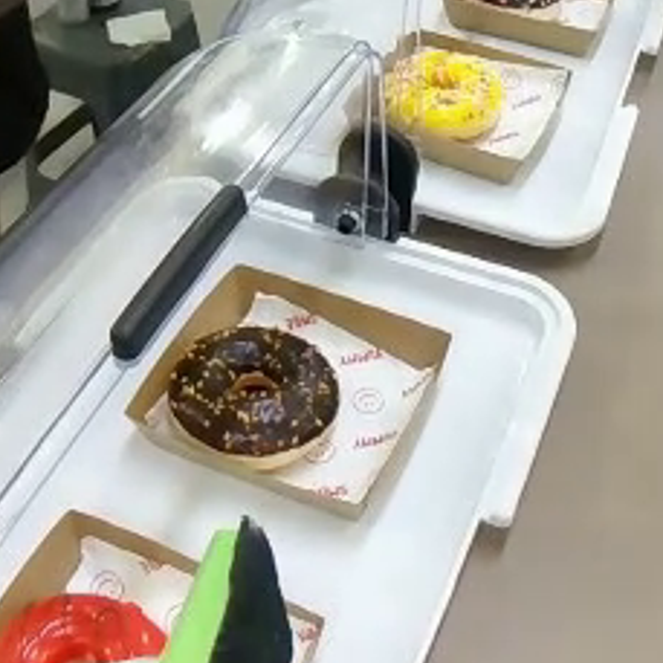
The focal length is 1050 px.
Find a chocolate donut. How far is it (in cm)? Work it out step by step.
Position in the image: (250, 392)
Edge pixels: (171, 370), (333, 415)
Span in pixels = √((333 − 171)² + (415 − 370)²) = 168 px
True span ≈ 9.1 cm
Depth = focal length × true span ÷ span in pixels = 1050 × 9.1 ÷ 168 = 56.9 cm
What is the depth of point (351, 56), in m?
0.533
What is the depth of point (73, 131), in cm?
200.6
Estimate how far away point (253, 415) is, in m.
0.539
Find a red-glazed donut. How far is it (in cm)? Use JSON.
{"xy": [70, 635], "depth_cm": 42.3}
